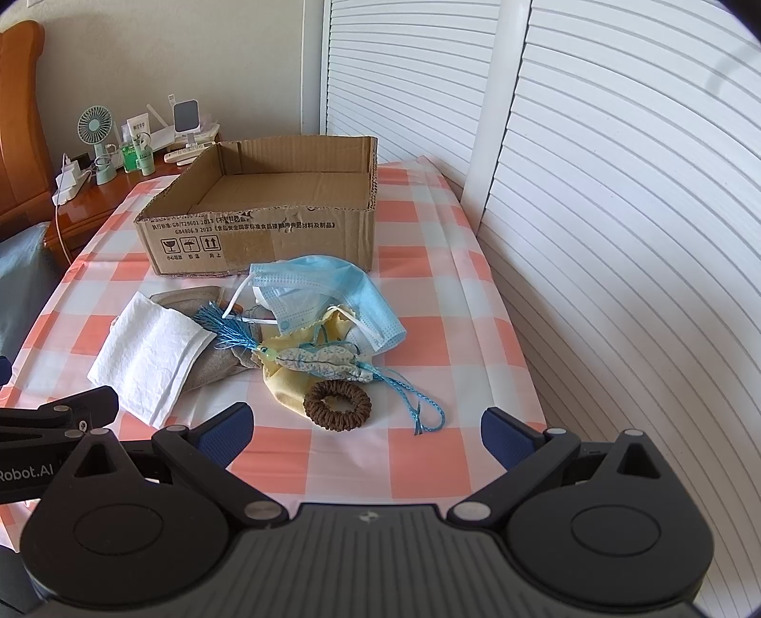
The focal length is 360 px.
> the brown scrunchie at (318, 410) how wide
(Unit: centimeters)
4.8 centimeters
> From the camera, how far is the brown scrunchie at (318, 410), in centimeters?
24.3 centimeters
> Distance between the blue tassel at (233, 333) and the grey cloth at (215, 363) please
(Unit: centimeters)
3.0 centimeters
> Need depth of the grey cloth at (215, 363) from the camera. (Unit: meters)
0.264 meters
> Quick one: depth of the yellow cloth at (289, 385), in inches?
10.3 inches
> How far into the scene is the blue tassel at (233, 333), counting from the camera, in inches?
11.0 inches
